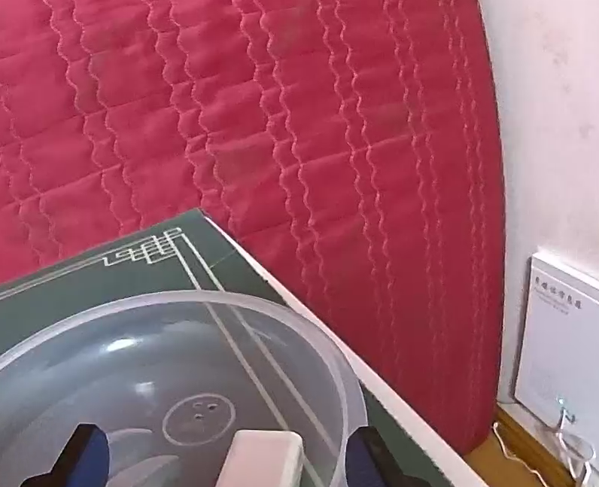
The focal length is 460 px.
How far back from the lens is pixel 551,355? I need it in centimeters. 72.0 centimeters
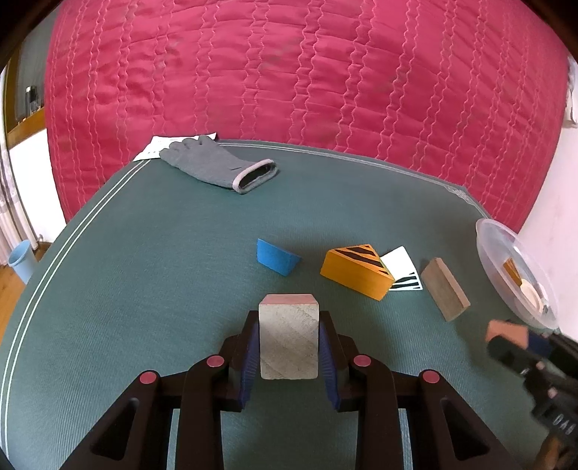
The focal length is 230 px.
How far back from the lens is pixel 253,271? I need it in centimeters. 18.7 centimeters
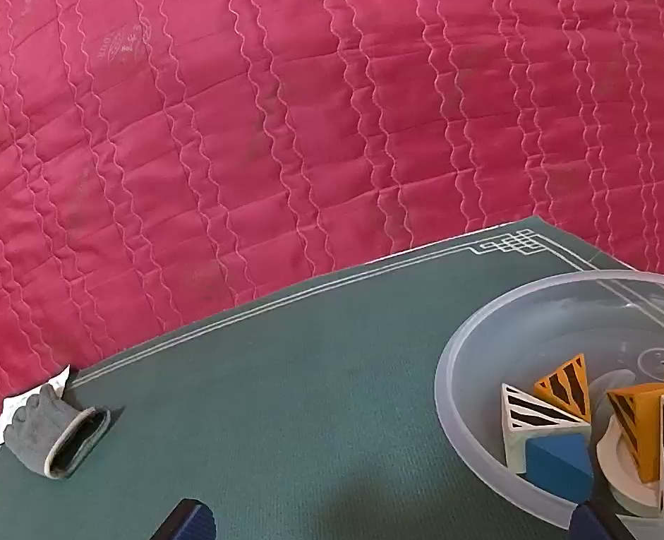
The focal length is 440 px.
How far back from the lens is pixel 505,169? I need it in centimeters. 50.4 centimeters
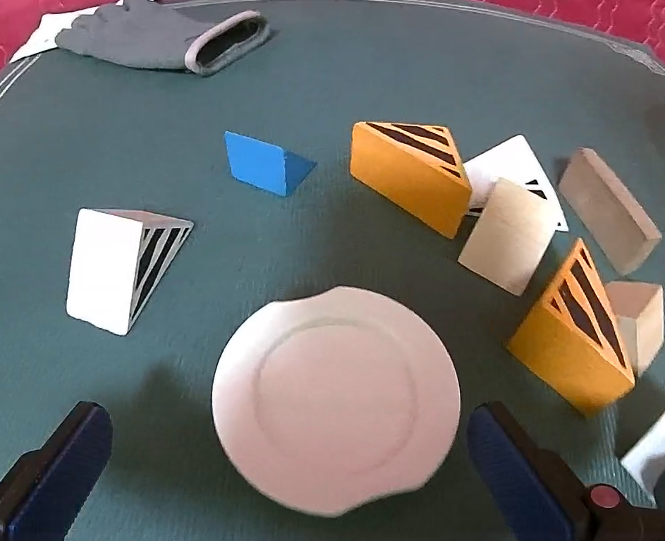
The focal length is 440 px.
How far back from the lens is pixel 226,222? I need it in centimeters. 17.3 centimeters
